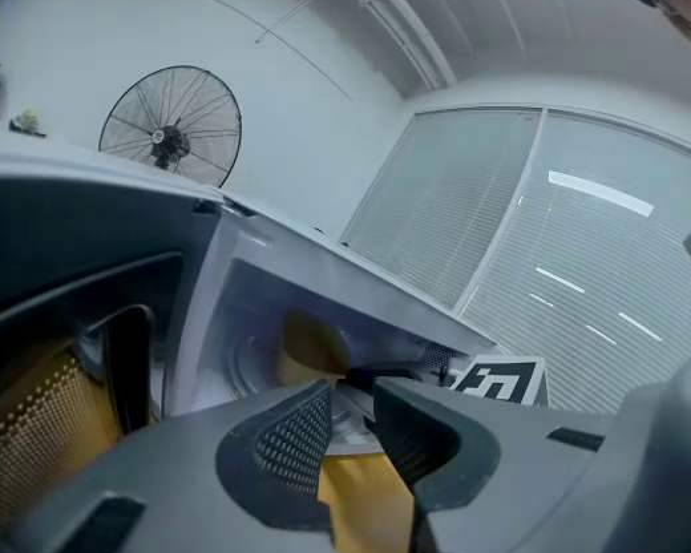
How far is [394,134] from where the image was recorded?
63.87 inches

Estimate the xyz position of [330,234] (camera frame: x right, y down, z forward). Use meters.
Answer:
(-0.131, -0.359, 1.696)

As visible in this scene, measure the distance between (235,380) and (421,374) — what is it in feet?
0.732

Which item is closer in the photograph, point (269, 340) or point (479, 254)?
point (269, 340)

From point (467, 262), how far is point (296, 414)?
1.040 meters

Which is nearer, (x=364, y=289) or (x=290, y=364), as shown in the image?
(x=364, y=289)

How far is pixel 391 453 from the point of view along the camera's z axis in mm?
80

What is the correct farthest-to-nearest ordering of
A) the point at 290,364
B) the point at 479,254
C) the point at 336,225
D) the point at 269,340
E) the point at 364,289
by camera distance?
the point at 336,225 > the point at 479,254 > the point at 269,340 > the point at 290,364 > the point at 364,289

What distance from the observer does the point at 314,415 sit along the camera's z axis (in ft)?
0.284

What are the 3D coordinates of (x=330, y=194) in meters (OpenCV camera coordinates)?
(-0.127, -0.673, 1.585)

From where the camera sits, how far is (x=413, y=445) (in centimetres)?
6.5

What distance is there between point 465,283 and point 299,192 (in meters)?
1.301

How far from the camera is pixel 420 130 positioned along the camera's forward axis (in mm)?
1424

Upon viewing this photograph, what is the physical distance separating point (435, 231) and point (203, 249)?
3.876 feet

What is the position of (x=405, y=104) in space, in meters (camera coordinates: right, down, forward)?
(0.604, -1.772, 1.646)

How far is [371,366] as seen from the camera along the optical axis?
22.4 centimetres

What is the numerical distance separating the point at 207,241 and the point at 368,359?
13.10 inches

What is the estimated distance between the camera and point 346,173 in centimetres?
158.6

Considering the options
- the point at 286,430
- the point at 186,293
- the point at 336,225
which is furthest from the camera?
the point at 336,225

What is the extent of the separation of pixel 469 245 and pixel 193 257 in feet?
3.604

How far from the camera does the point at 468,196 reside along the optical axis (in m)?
0.986

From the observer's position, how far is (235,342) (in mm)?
277
